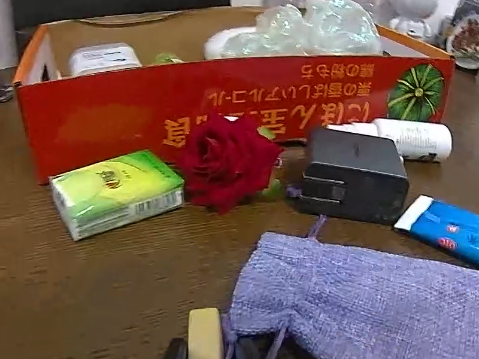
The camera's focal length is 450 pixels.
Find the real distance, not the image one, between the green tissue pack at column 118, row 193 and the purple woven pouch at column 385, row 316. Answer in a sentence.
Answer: I get 14.5 centimeters.
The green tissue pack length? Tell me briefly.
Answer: 6.7 centimeters.
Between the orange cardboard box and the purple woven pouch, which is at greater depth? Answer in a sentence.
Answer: I think the orange cardboard box.
